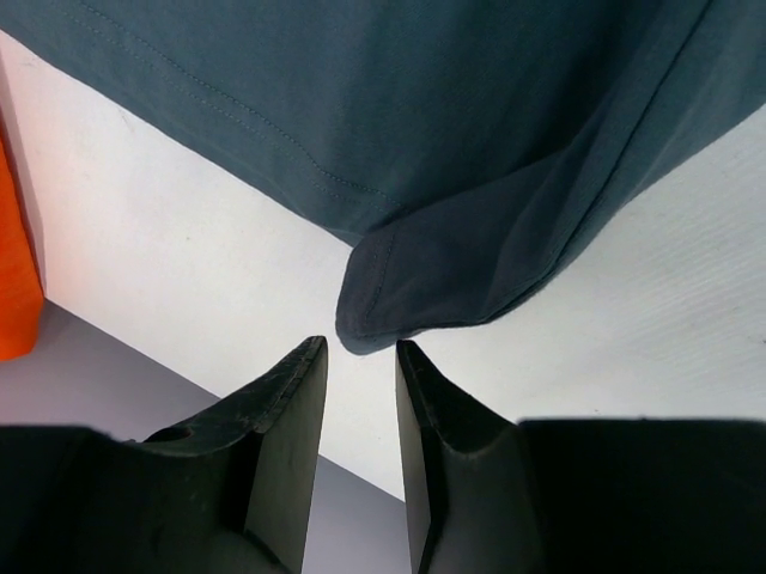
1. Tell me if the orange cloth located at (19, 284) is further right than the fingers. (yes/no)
no
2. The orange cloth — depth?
26.4 cm
